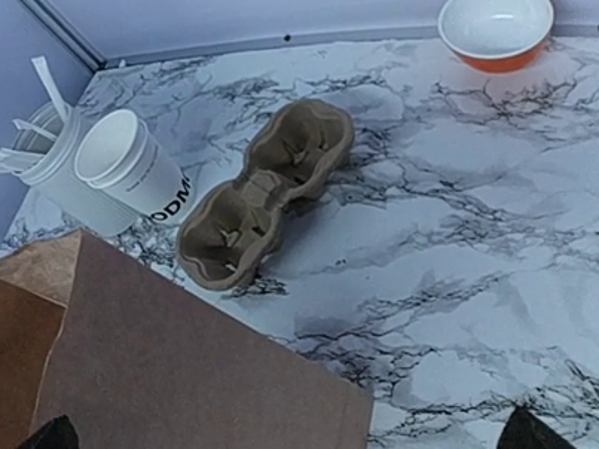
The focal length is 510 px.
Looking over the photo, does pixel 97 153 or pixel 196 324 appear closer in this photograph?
pixel 196 324

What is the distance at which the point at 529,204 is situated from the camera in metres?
0.410

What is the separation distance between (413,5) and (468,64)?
0.136 metres

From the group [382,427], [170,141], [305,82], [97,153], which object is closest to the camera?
[382,427]

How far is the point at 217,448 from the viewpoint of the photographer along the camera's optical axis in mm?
199

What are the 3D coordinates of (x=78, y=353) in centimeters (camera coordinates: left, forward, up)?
(6.4, 13.8, -3.8)

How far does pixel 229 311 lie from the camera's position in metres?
0.495

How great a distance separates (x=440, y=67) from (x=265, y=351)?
0.398 meters

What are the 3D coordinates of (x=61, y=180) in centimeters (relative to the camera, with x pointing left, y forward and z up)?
(26.4, 52.7, 4.6)

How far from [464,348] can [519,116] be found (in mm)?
226

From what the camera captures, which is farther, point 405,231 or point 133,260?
point 405,231

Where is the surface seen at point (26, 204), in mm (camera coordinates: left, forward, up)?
(453, 767, 28)

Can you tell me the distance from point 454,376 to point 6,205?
2.551 ft

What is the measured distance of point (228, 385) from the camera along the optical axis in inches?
8.30

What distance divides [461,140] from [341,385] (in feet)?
0.869

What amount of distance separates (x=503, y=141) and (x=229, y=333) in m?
0.343

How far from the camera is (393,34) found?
0.578 m

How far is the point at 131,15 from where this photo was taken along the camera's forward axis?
75.5 cm

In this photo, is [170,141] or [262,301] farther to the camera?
[170,141]

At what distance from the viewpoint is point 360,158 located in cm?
51.3

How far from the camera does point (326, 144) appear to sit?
0.525 m

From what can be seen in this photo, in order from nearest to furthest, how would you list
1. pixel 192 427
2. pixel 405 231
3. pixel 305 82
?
pixel 192 427
pixel 405 231
pixel 305 82

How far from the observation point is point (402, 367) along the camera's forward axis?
0.397 m
